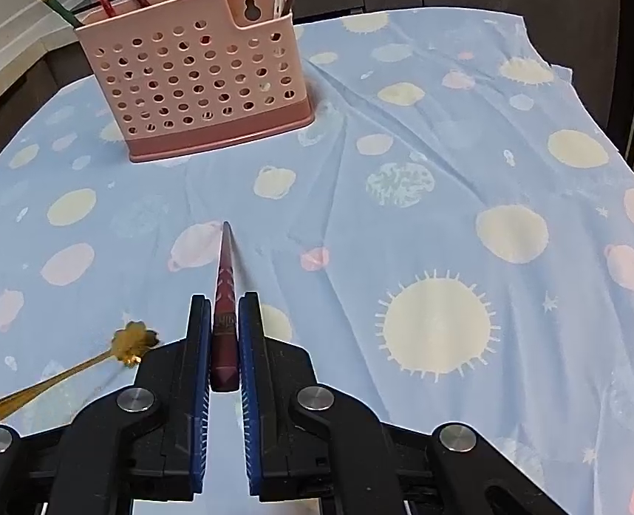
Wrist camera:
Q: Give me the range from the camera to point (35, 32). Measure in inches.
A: About 31.8 inches.
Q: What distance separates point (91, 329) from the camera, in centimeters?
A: About 27.5 centimeters.
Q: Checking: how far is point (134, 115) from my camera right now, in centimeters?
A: About 37.8 centimeters.
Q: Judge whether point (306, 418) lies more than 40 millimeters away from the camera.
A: Yes.
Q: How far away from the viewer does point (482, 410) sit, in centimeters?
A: About 20.8 centimeters.
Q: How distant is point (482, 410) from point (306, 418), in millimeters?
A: About 162 millimeters.
